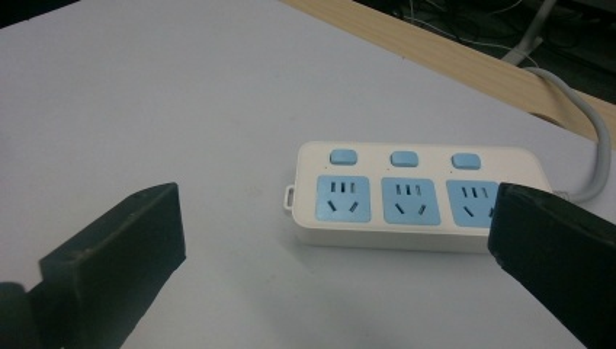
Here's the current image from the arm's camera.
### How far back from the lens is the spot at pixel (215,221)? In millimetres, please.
Depth: 227 millimetres.

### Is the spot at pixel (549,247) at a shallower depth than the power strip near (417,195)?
yes

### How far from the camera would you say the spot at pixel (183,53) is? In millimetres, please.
The camera is 352 millimetres from the spot at pixel (183,53).

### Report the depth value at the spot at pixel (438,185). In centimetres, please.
Depth: 20.5 centimetres.

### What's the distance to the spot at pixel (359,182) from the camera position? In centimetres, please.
I'd say 20.8 centimetres.

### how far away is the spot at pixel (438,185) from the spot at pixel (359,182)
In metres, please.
My estimate is 0.051 metres.

